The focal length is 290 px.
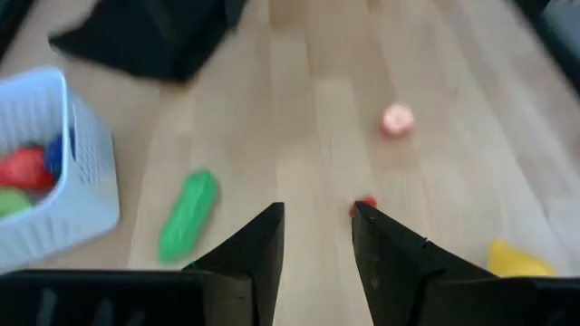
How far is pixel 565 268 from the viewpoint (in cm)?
23.5

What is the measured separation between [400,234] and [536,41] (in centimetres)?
42.3

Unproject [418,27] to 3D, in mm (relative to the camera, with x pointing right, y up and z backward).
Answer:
(165, 182, -382)

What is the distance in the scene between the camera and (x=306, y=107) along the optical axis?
0.332 metres

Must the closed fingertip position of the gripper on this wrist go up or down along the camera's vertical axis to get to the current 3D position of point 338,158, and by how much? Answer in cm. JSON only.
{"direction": "up", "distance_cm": 2.6}

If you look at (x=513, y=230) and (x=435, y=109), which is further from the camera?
(x=435, y=109)

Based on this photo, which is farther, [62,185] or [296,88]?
[296,88]

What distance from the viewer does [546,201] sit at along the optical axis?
0.262 metres

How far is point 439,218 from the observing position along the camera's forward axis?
0.262 metres

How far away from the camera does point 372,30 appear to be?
38.5 cm

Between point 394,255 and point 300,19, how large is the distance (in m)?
0.404

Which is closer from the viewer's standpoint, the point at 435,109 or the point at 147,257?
the point at 147,257

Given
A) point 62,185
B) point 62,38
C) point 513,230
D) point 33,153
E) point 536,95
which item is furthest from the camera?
point 62,38

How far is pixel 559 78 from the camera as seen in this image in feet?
1.075

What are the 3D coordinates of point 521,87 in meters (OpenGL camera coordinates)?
(0.256, 0.088, -0.325)

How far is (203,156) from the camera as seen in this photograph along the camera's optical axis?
311 mm

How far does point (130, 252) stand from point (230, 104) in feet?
0.606

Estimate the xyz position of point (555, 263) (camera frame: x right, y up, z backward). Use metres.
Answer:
(0.214, -0.080, -0.237)

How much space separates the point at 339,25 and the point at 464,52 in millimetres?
160

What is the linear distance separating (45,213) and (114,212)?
0.221 feet

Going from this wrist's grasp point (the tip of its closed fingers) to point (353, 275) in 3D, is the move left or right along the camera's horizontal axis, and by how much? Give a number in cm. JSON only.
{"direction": "right", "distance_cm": 4.1}

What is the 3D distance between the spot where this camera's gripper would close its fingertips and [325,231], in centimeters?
16.0

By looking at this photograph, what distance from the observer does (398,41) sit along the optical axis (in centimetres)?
37.3

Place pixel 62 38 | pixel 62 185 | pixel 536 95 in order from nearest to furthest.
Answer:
pixel 62 185
pixel 536 95
pixel 62 38

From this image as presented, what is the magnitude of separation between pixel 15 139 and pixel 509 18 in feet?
1.973

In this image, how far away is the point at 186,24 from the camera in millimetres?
388

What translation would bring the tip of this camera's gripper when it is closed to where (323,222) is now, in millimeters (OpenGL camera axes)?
(18, -32, -158)
